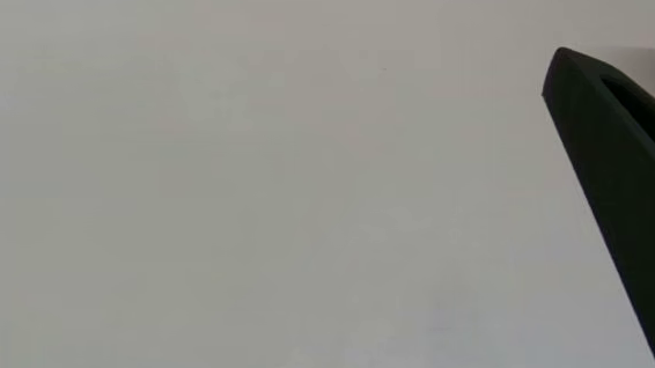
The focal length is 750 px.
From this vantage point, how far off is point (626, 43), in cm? 49.4 cm
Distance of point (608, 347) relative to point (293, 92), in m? 0.197 m
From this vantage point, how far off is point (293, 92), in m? 0.418 m
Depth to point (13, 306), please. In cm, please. 30.0 cm
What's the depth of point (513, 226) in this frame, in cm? 37.5 cm
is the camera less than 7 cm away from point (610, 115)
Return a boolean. False
